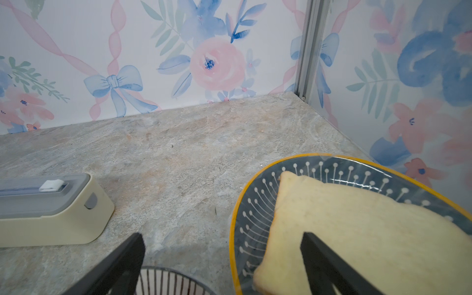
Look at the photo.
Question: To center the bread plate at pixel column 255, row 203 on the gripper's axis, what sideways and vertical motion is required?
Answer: right by 31 millimetres / down by 46 millimetres

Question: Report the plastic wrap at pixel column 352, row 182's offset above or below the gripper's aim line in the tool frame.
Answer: down by 36 millimetres

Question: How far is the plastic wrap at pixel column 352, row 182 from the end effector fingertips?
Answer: 184 millimetres

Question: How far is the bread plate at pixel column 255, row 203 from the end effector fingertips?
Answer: 94 millimetres

